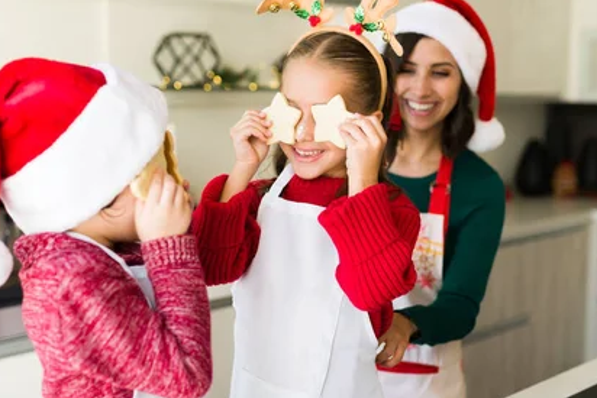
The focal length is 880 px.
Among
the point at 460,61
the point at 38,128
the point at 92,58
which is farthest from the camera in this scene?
the point at 92,58

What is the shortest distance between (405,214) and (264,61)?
158 centimetres

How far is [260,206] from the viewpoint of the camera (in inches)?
49.6

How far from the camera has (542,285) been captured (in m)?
3.28

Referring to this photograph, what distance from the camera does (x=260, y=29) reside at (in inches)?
105

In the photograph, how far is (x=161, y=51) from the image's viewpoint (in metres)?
2.41

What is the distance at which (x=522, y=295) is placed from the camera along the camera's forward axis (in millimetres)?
3190

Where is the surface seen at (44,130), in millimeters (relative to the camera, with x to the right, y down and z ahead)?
(-256, -68, 892)

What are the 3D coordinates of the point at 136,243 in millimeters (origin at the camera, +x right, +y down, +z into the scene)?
(-191, 53, 1048)

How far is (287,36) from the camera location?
2754mm

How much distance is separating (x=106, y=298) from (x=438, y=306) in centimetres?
85

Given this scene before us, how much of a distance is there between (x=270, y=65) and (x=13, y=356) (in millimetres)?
1167

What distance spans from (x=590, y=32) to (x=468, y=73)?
2.09 meters

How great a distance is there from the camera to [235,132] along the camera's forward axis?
125 cm

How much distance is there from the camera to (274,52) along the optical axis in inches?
107

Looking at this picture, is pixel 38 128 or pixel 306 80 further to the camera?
pixel 306 80

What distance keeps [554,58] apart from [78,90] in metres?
3.03

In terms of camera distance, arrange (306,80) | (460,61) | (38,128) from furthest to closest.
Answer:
(460,61) > (306,80) > (38,128)

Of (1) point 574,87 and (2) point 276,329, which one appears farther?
(1) point 574,87

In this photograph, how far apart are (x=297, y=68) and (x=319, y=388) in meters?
0.43

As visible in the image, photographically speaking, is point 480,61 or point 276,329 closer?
point 276,329

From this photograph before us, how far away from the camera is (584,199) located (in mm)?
3781

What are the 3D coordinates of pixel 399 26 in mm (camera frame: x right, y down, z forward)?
(207, -353, 1812)
